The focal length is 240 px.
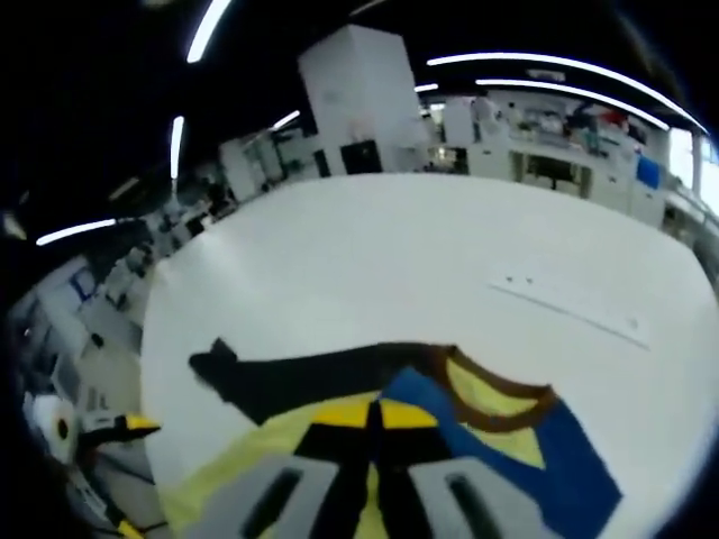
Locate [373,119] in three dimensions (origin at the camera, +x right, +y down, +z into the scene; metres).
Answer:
(0.045, -1.857, 2.062)

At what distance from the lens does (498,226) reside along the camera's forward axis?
456 millimetres

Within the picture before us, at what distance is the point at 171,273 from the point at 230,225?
1.410 feet

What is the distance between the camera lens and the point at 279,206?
3.458ft

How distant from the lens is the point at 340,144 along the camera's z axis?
247.9cm

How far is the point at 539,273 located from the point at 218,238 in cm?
118.5

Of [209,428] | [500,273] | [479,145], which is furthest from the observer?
[479,145]

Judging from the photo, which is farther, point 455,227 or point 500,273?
point 455,227

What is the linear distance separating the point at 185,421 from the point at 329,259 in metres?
0.409

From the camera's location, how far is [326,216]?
72.4 cm

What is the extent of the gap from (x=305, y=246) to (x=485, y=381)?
49.9cm

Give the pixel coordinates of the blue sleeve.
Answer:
(574, 474)

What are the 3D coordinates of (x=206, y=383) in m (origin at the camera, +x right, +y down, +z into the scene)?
(-0.253, 0.144, 0.281)

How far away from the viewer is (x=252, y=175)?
4642mm

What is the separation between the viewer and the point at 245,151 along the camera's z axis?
427.5cm

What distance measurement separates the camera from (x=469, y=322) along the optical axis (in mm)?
279

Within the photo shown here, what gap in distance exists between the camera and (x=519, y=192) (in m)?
0.607

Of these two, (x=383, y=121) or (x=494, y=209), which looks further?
(x=383, y=121)
